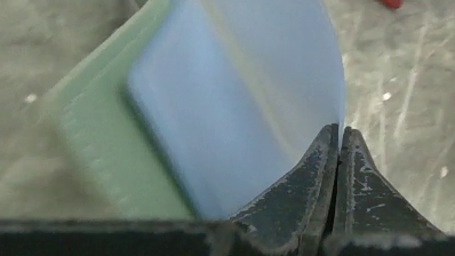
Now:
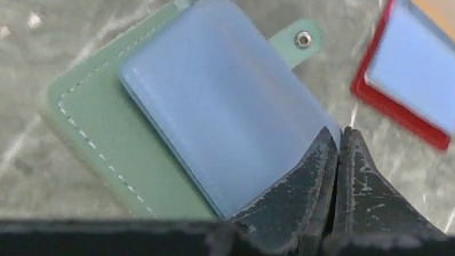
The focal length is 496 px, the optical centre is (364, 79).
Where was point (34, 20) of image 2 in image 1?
out of view
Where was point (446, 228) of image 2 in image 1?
[409, 87]
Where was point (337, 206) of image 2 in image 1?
on the gripper
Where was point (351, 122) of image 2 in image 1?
out of view
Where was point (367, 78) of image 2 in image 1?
out of view
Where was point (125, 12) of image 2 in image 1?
out of view
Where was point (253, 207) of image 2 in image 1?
on the gripper
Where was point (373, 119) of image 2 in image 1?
out of view
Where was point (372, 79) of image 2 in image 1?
out of view
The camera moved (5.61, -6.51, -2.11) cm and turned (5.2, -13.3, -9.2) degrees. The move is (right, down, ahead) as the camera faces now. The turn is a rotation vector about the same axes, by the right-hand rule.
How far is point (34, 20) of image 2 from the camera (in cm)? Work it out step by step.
In image 1: out of view, so can't triangulate
Depth by eye ≈ 22.7 cm
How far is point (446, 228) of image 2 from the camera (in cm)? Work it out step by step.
In image 1: (409, 87)
Lens distortion: small
Without the rotation = (409, 87) rotated by (-5.2, 13.3, 9.2) degrees = (524, 151)
Disparity in x = 524 − 446 = 78 px
Pixels from centre = 524 − 364 = 160 px
Depth = (focal length × move right − pixels from centre × move ahead) ÷ disparity = (496 × 5.61 − 160 × (-2.11)) ÷ 78 = (2782.56 − (-337.6)) ÷ 78 = 3120.16 ÷ 78 = 40.0 cm
